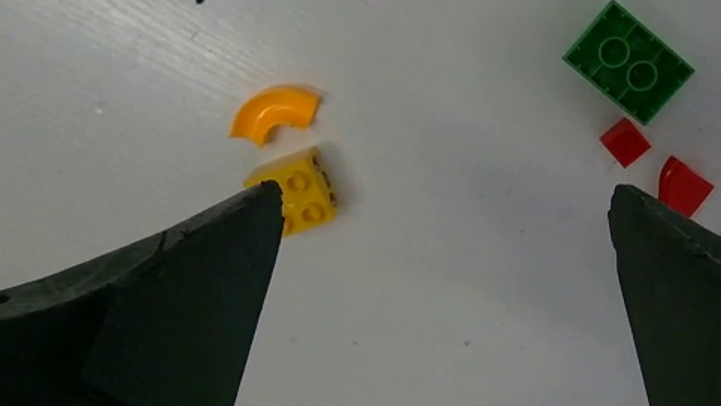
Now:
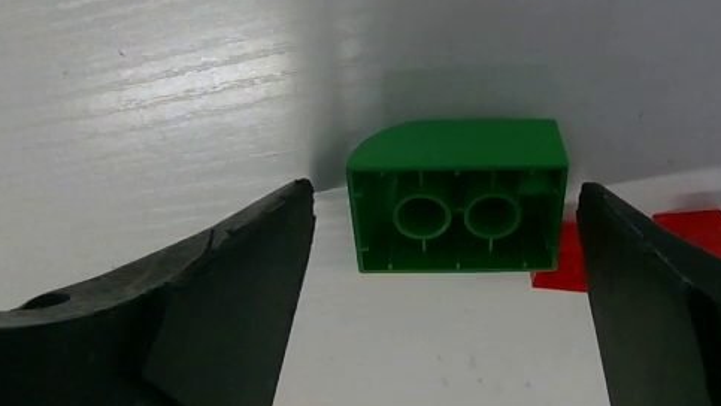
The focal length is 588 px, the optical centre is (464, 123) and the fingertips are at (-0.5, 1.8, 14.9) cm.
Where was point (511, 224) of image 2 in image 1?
[651, 83]
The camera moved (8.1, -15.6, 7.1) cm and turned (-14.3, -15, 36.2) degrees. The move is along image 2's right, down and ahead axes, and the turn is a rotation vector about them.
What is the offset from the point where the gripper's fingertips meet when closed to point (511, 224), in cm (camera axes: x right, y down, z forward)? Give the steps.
In image 1: (651, 83)
Lens distortion: small
With the camera's turn undone = (651, 83) rotated by (14.3, 15, -36.2) degrees = (727, -257)
Parallax in y = -257 − 224 = -481 px
Pixels from centre = -257 − 123 = -380 px
Depth = (focal length × move down − pixels from centre × move ahead) / parallax = (588 × (-15.6) − (-380) × 7.1) / (-481) = (-9172.8 − (-2698)) / (-481) = -6474.8 / (-481) = 13.5 cm
Right of the camera = (x − centre x) × depth / focal length = (511 − 464) × 13.5 / 588 = 1.1 cm
Down from the camera = (y − centre y) × depth / focal length = (224 − 123) × 13.5 / 588 = 2.3 cm
From the fingertips = (right, down, depth) − fingertips = (1.1, 2.3, 13.5) − (-0.5, 1.8, 14.9) = (1.6, 0.5, -1.4) cm
Is that point where the fingertips would close? yes
